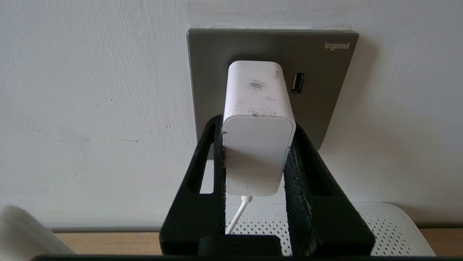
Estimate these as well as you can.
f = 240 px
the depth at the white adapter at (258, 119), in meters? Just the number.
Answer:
0.091
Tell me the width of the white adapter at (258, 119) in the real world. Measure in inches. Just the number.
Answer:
1.1
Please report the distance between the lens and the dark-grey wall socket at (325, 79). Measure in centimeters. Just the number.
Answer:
13.0
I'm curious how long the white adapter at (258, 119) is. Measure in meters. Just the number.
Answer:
0.069
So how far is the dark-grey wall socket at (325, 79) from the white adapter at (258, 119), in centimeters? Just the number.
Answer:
6.3
